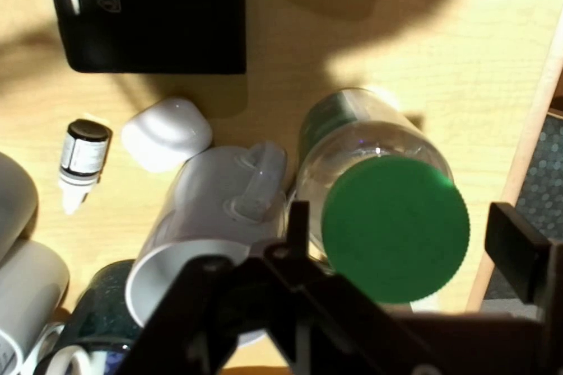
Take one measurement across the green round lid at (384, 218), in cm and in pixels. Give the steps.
Real span ≈ 5.8 cm
Edges: (337, 181), (454, 273)
Span in the image = √((454 - 337)² + (273 - 181)²) = 149 px
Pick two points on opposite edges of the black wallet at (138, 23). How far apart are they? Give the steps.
Real span ≈ 10.6 cm
Edges: (58, 23), (244, 23)
Span in the image = 244 - 58 = 186 px
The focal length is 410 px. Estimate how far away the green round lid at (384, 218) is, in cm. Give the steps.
Distance from the camera = focal length · real span / span in the image = 410 · 5.8 / 149 = 16.0 cm
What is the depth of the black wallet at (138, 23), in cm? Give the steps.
Distance from the camera = focal length · real span / span in the image = 410 · 10.6 / 186 = 23.4 cm
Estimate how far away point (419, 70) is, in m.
0.303
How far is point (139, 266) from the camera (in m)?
0.212
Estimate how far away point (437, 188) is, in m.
0.152
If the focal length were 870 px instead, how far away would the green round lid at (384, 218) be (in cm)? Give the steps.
Distance from the camera = focal length · real span / span in the image = 870 · 5.8 / 149 = 33.9 cm
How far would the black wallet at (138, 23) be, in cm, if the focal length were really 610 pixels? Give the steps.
Distance from the camera = focal length · real span / span in the image = 610 · 10.6 / 186 = 34.8 cm
